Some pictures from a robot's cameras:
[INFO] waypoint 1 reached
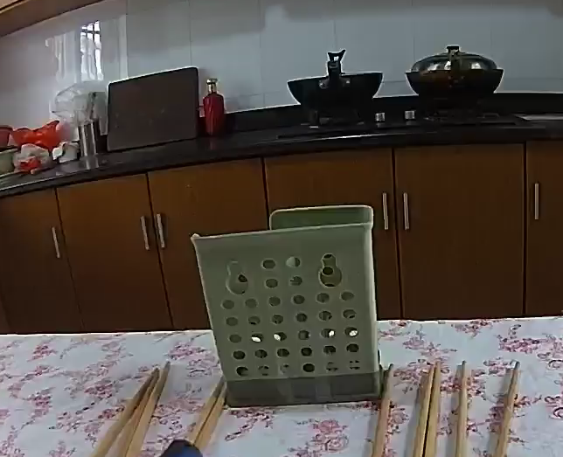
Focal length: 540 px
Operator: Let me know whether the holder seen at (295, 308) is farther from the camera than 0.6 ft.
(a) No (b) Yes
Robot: (b) Yes
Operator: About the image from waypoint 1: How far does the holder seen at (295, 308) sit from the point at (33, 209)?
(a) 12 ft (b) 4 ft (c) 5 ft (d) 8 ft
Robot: (c) 5 ft
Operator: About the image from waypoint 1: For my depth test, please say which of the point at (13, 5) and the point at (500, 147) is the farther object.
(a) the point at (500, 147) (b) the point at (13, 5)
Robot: (b) the point at (13, 5)
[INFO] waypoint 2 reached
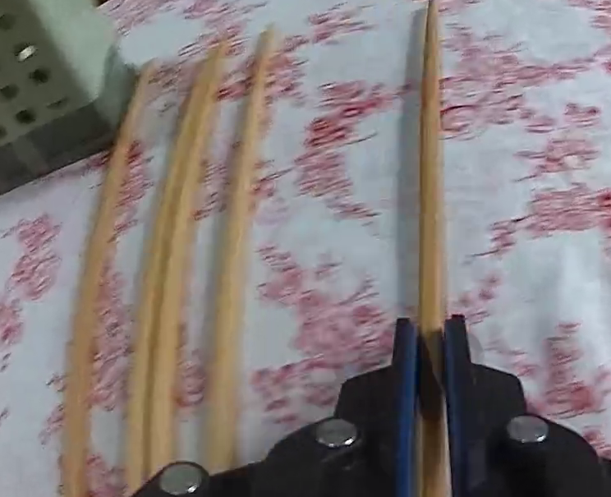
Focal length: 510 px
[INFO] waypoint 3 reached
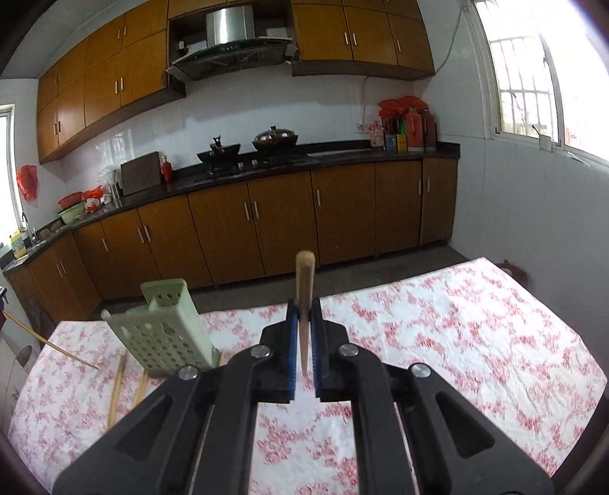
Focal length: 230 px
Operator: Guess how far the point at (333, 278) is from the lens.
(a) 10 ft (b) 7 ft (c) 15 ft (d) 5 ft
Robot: (d) 5 ft
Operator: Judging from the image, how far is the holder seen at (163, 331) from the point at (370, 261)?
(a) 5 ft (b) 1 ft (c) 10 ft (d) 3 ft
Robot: (a) 5 ft
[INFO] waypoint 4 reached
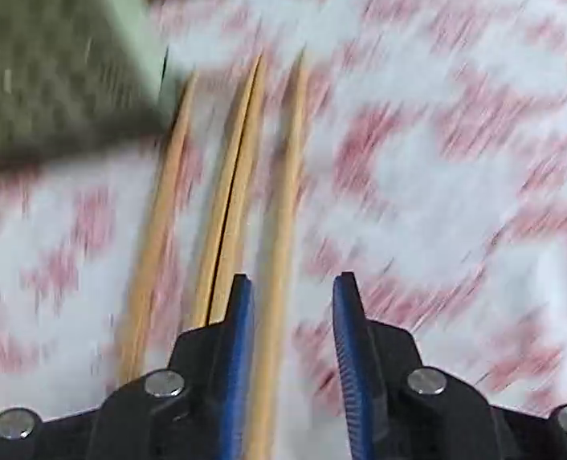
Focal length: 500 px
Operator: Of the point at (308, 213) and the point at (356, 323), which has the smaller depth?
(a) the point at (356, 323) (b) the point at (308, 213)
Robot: (a) the point at (356, 323)
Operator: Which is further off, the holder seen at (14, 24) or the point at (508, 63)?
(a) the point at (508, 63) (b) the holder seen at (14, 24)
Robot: (a) the point at (508, 63)
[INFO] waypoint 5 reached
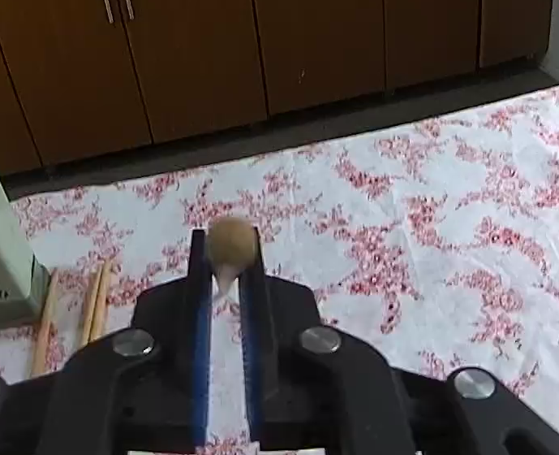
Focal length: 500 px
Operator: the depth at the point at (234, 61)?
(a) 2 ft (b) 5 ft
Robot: (b) 5 ft
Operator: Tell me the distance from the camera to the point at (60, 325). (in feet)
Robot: 1 ft.
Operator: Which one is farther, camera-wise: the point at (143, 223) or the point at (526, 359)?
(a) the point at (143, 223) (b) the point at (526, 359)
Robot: (a) the point at (143, 223)
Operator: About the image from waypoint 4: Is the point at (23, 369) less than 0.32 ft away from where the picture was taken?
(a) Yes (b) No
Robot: (b) No
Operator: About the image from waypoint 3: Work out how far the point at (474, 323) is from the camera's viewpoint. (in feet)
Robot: 1 ft.
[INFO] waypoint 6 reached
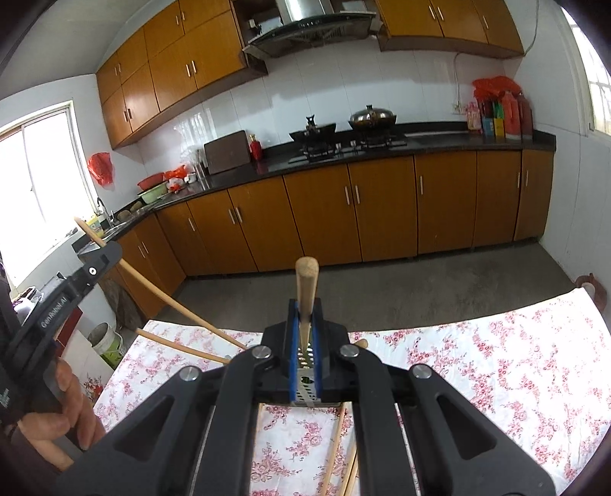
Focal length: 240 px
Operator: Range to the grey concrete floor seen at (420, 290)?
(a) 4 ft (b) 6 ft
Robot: (a) 4 ft
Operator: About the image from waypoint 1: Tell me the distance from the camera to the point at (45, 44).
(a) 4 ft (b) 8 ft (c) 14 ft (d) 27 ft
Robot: (b) 8 ft
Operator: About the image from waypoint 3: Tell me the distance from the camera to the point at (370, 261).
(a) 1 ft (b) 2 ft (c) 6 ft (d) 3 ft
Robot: (c) 6 ft
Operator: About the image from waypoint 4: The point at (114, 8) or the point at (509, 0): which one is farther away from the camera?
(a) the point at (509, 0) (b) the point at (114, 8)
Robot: (a) the point at (509, 0)
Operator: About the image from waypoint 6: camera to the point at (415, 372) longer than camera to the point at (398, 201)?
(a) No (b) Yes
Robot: (a) No
